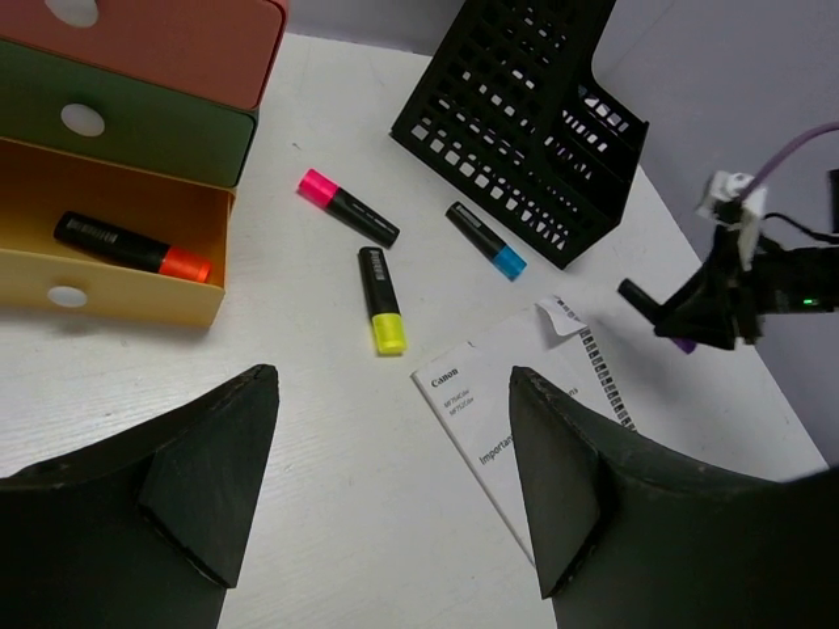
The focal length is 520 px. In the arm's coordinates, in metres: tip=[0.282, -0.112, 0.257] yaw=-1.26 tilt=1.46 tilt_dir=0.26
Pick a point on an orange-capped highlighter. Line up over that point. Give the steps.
Orange-capped highlighter: pixel (126, 248)
Going straight down, the gripper lands at: (233, 523)
Offset right in the picture ≈ -0.113 m
Offset up in the picture ≈ 0.175 m
Picture right, in the arm's axes = (cos(yaw), sin(yaw)) = (cos(-1.26), sin(-1.26)) = (0.306, -0.952)
Picture up, in the arm's axes = (-sin(yaw), cos(yaw)) = (0.952, 0.306)
Move = offset right × picture right + offset up × picture up = -0.113 × (0.306, -0.952) + 0.175 × (0.952, 0.306) = (0.132, 0.161) m
Target = tip + move = (0.282, -0.112) + (0.132, 0.161) = (0.414, 0.049) m
Length of the move = √(0.132² + 0.161²) = 0.208 m
Lined up to begin with (within 0.02 m)? 0.208 ≥ 0.02, so no
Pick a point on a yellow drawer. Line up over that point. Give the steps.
Yellow drawer: pixel (45, 184)
Going straight down, the gripper lands at: (233, 523)
Offset right in the picture ≈ -0.180 m
Offset up in the picture ≈ 0.220 m
Picture right, in the arm's axes = (cos(yaw), sin(yaw)) = (cos(-1.26), sin(-1.26)) = (0.306, -0.952)
Picture up, in the arm's axes = (-sin(yaw), cos(yaw)) = (0.952, 0.306)
Move = offset right × picture right + offset up × picture up = -0.180 × (0.306, -0.952) + 0.220 × (0.952, 0.306) = (0.154, 0.239) m
Target = tip + move = (0.282, -0.112) + (0.154, 0.239) = (0.436, 0.127) m
Length of the move = √(0.154² + 0.239²) = 0.284 m
Lined up to begin with (within 0.02 m)? 0.284 ≥ 0.02, so no
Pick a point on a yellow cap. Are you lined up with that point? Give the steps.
Yellow cap: pixel (391, 343)
Going straight down, the gripper lands at: (233, 523)
Offset right in the picture ≈ 0.101 m
Offset up in the picture ≈ 0.152 m
Picture right, in the arm's axes = (cos(yaw), sin(yaw)) = (cos(-1.26), sin(-1.26)) = (0.306, -0.952)
Picture up, in the arm's axes = (-sin(yaw), cos(yaw)) = (0.952, 0.306)
Move = offset right × picture right + offset up × picture up = 0.101 × (0.306, -0.952) + 0.152 × (0.952, 0.306) = (0.176, -0.050) m
Target = tip + move = (0.282, -0.112) + (0.176, -0.050) = (0.458, -0.162) m
Length of the move = √(0.176² + (-0.050)²) = 0.183 m
Lined up (within 0.02 m)? 0.183 ≥ 0.02, so no
